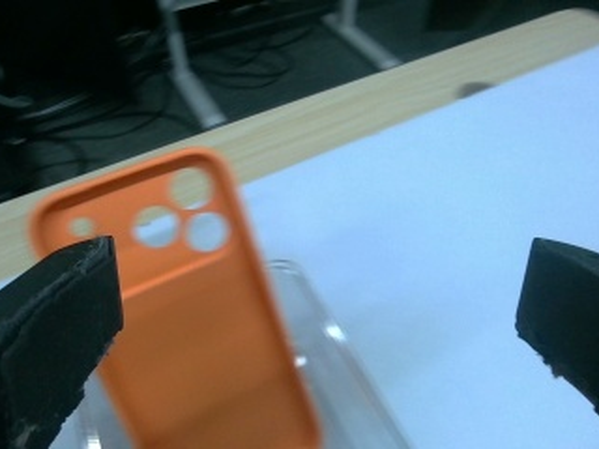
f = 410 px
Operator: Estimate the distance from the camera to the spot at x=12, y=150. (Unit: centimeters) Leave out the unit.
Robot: 128.6
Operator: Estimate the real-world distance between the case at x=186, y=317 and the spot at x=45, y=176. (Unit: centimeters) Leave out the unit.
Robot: 136.4
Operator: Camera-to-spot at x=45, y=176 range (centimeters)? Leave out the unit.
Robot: 128.3
